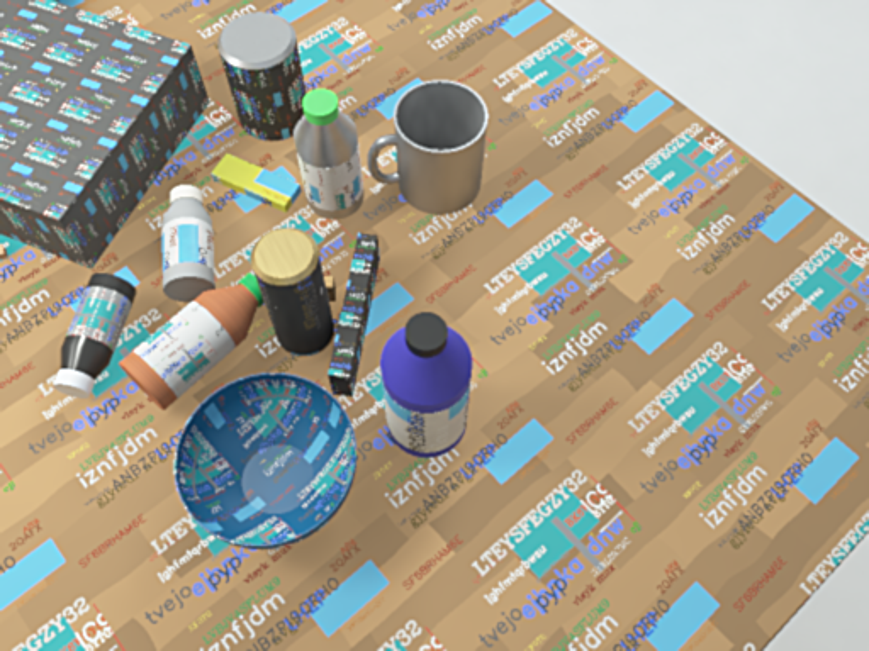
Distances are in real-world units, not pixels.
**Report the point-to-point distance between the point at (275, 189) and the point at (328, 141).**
4.5 inches

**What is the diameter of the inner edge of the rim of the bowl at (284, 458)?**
5.4 inches

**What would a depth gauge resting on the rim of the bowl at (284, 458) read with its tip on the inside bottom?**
2.3 inches

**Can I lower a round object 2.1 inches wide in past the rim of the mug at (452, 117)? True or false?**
true

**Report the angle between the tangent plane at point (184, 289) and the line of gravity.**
0 deg

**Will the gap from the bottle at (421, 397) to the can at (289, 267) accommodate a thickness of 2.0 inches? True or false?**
true

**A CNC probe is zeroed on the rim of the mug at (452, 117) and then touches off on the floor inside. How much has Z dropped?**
3.7 inches

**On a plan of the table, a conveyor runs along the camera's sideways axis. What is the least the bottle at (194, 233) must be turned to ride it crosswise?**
10 deg

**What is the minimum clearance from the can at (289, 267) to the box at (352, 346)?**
0.4 inches

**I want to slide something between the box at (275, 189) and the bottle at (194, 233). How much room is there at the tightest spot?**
1.2 inches

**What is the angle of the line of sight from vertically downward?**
28 deg

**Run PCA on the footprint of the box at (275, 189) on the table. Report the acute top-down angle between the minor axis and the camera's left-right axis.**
63 deg

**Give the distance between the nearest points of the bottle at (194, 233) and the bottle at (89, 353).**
1.0 inches

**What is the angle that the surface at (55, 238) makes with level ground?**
90 deg

